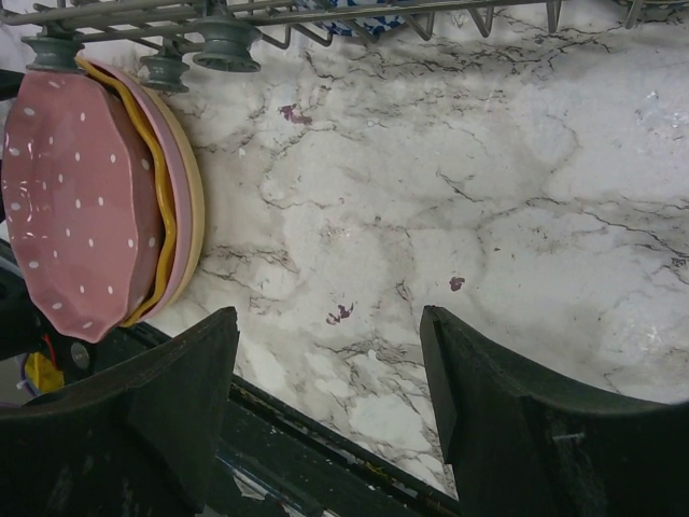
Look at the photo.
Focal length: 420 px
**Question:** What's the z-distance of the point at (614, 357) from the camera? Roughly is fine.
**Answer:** It's 21 centimetres away.

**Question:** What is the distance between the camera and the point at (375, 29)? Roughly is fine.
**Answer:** Its depth is about 23 centimetres.

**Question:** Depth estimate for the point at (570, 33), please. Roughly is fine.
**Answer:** Looks like 20 centimetres.

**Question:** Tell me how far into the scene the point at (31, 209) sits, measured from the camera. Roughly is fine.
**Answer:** Close to 35 centimetres.

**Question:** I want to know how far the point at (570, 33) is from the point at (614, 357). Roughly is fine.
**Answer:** My estimate is 16 centimetres.

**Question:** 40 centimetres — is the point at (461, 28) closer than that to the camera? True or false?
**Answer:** True.

